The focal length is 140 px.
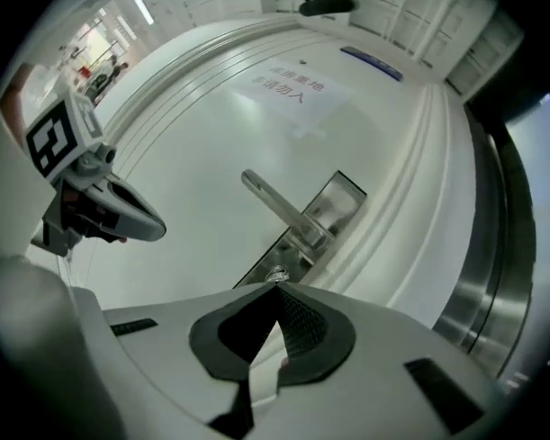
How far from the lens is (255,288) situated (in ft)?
0.31

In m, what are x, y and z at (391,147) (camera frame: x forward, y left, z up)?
(0.221, -0.255, 0.159)

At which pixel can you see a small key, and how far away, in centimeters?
(277, 275), 20.8 centimeters

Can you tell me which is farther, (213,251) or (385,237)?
(213,251)

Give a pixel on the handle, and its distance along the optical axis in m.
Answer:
[281, 207], 0.162 m

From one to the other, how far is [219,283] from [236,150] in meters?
0.26

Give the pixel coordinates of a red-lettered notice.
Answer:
(284, 88)

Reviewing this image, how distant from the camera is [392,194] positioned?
0.606 feet

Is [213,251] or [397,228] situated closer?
[397,228]

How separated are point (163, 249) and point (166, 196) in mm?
117

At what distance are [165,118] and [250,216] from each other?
0.44 m

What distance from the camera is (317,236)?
15.9 centimetres

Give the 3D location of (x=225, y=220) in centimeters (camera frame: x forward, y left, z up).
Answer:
(23.7, 8.9, 0.0)

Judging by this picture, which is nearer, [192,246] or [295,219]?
[295,219]

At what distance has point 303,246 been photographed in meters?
0.21

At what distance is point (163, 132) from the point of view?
288 mm

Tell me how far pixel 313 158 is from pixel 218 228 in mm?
217

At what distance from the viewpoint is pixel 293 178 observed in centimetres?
23.5

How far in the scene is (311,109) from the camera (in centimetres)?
25.0

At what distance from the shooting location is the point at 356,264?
17.7cm
